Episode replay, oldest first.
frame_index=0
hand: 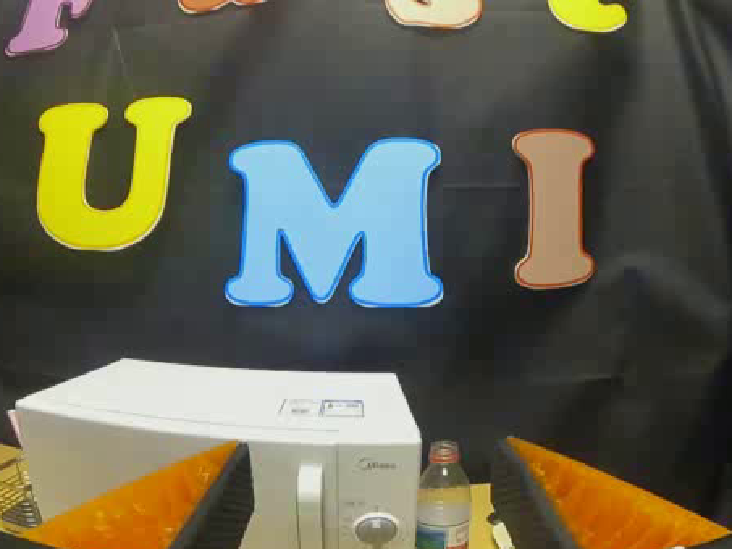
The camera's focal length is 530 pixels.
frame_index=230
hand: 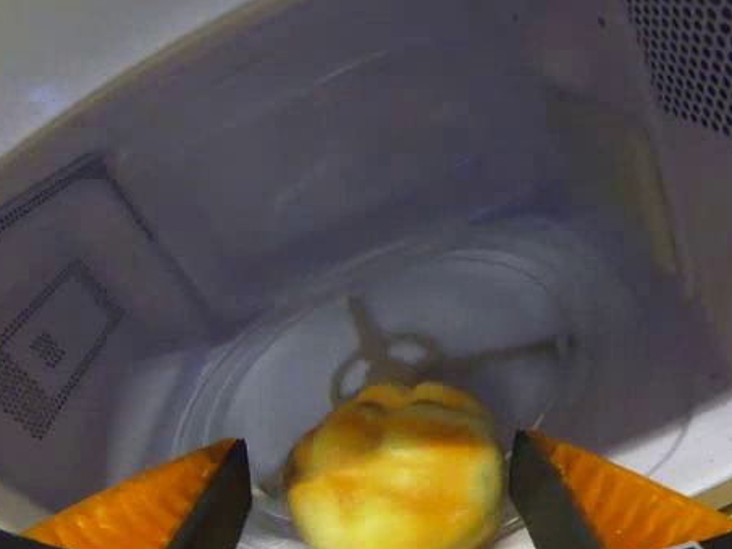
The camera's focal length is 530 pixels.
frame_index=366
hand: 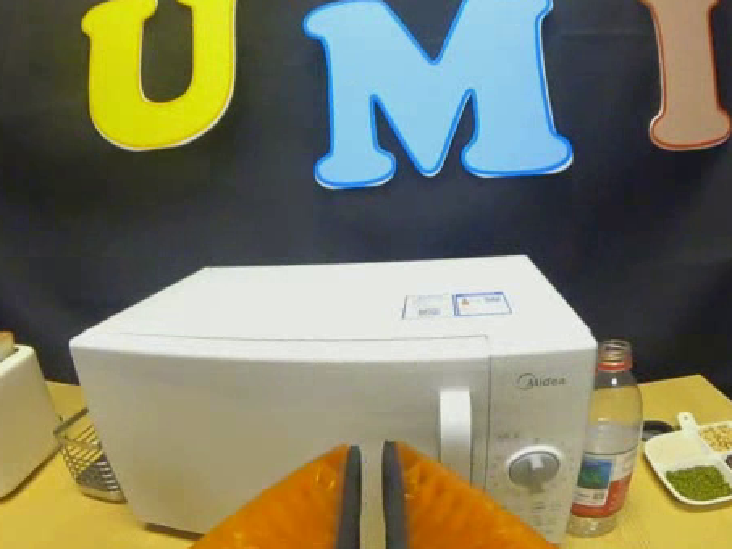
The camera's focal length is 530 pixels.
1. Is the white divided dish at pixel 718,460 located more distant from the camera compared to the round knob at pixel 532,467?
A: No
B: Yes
B
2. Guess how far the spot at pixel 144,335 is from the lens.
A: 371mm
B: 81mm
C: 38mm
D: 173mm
A
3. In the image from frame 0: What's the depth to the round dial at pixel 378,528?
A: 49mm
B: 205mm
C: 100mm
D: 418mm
D
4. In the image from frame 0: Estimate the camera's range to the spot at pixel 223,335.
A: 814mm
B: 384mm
A
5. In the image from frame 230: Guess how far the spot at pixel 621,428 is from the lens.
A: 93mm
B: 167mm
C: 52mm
B
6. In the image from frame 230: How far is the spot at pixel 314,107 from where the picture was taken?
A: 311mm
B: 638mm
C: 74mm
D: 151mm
A
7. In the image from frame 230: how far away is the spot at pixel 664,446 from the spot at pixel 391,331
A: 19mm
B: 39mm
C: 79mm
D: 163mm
D
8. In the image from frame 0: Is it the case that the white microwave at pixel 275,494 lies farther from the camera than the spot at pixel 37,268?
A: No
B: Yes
A
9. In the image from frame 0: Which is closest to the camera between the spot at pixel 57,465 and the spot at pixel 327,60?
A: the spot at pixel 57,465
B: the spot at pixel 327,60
A
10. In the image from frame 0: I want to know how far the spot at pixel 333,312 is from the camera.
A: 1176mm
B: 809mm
B
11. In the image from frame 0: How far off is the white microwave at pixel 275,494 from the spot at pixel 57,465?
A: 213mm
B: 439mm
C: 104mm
A
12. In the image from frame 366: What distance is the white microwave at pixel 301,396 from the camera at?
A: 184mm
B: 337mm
B
